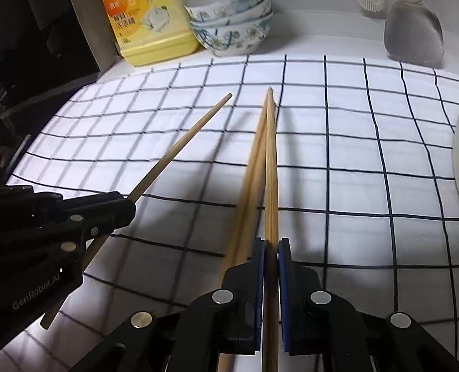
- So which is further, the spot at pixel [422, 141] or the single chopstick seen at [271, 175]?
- the spot at pixel [422, 141]
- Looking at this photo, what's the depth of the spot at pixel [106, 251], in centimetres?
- 18.4 centimetres
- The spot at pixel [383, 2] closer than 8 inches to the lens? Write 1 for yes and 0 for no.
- 0
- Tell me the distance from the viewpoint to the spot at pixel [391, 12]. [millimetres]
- 232 millimetres
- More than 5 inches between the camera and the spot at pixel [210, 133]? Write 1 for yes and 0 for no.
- 1
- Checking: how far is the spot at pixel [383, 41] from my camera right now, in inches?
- 12.4 inches
